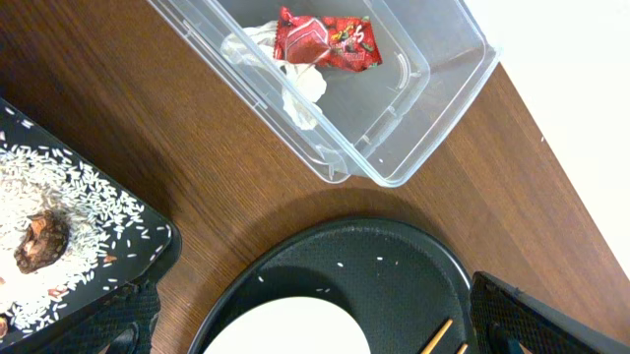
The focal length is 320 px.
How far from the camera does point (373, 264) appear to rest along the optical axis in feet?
1.180

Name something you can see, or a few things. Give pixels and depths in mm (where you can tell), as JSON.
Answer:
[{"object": "round black tray", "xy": [394, 265], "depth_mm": 370}, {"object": "flat black tray", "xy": [148, 246], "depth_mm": 273}, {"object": "clear tub", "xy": [443, 99]}]

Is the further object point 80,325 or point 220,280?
point 220,280

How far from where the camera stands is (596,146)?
419 mm

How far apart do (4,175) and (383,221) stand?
334 millimetres

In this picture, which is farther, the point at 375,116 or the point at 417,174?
the point at 417,174

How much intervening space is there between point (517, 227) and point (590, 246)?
0.579ft

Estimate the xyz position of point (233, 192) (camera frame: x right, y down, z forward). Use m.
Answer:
(-0.079, 0.014, 0.306)

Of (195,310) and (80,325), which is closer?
(80,325)

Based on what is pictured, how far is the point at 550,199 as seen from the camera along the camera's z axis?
1.569 feet

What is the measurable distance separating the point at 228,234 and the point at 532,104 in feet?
1.449

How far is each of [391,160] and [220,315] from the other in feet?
0.679

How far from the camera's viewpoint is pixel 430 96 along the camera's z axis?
1.089 feet

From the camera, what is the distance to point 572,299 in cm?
50.1

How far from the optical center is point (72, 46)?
256 mm

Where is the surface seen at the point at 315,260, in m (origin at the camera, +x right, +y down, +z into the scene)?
(-0.001, 0.086, 0.334)

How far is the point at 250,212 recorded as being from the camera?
0.312m

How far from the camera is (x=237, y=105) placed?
30.5 centimetres
